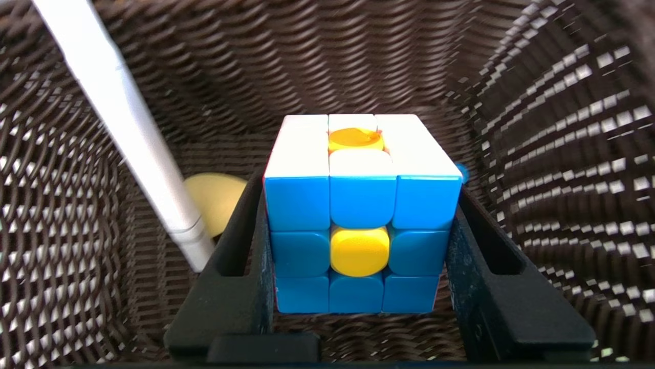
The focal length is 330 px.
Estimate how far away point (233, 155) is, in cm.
21.3
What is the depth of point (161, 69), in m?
0.16
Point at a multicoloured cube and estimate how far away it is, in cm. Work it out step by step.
Position in the image: (362, 198)
Edges: (267, 213), (454, 213)
Span in pixels = 454 - 267 = 187 px
Real span ≈ 6.1 cm
Distance from the camera = focal length × real span / span in pixels = 330 × 6.1 / 187 = 10.8 cm
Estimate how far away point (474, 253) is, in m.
0.09
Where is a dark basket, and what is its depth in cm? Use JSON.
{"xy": [522, 75], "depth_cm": 15.8}
